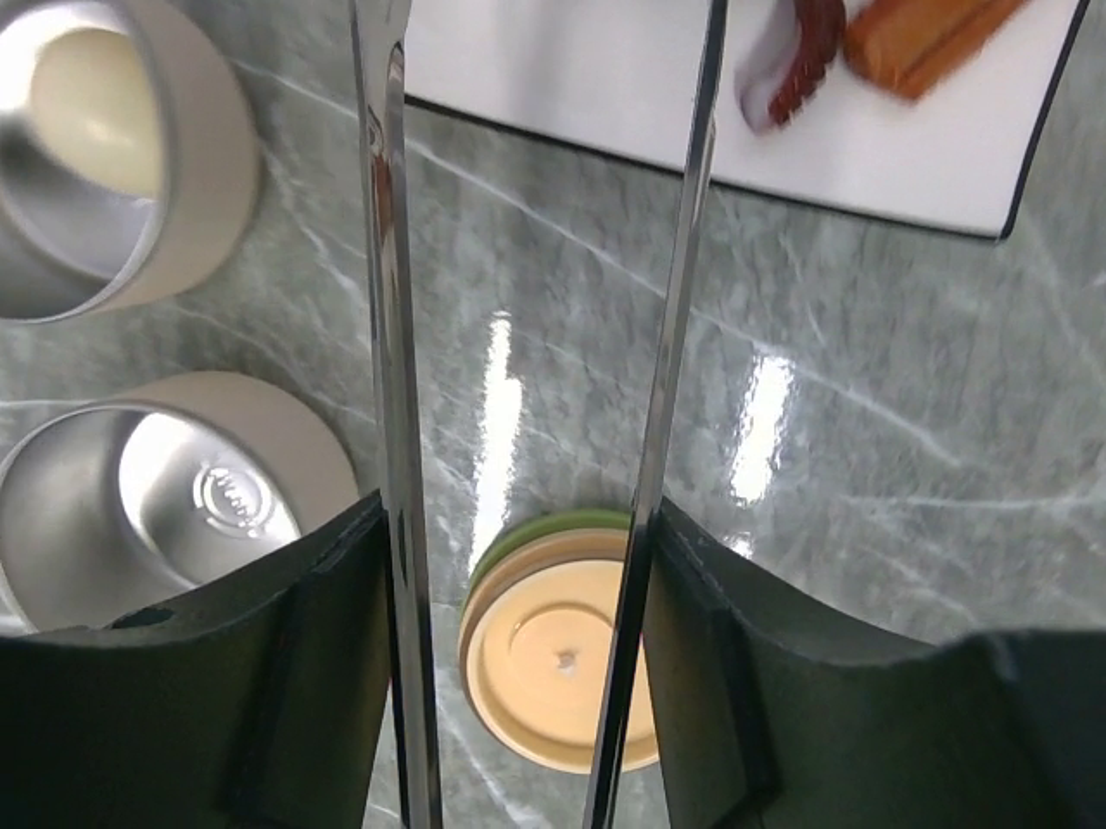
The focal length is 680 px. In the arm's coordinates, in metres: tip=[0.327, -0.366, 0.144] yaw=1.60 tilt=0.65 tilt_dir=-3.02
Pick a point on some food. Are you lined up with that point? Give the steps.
Food: pixel (800, 44)
Spot straight below the gripper: (560, 388)
Offset right in the picture ≈ 0.076 m
Offset up in the picture ≈ 0.118 m
Picture right, in the arm's axes = (cos(yaw), sin(yaw)) = (cos(1.60), sin(1.60)) = (-0.029, 1.000)
Picture up, in the arm's axes = (-sin(yaw), cos(yaw)) = (-1.000, -0.029)
Move = offset right × picture right + offset up × picture up = 0.076 × (-0.029, 1.000) + 0.118 × (-1.000, -0.029) = (-0.120, 0.073) m
Goal = tip + move = (0.327, -0.366) + (-0.120, 0.073) = (0.207, -0.293) m
Distance to move = √((-0.120)² + 0.073²) = 0.140 m
Lined up (within 0.02 m)? 0.140 ≥ 0.02, so no
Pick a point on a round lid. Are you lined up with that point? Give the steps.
Round lid: pixel (540, 613)
Spot straight below the gripper: (560, 388)
Offset right in the picture ≈ -0.006 m
Offset up in the picture ≈ -0.088 m
Picture right, in the arm's axes = (cos(yaw), sin(yaw)) = (cos(1.60), sin(1.60)) = (-0.029, 1.000)
Picture up, in the arm's axes = (-sin(yaw), cos(yaw)) = (-1.000, -0.029)
Move = offset right × picture right + offset up × picture up = -0.006 × (-0.029, 1.000) + (-0.088) × (-1.000, -0.029) = (0.088, -0.003) m
Goal = tip + move = (0.327, -0.366) + (0.088, -0.003) = (0.415, -0.369) m
Distance to move = √(0.088² + (-0.003)²) = 0.088 m
Lined up (within 0.02 m)? 0.088 ≥ 0.02, so no
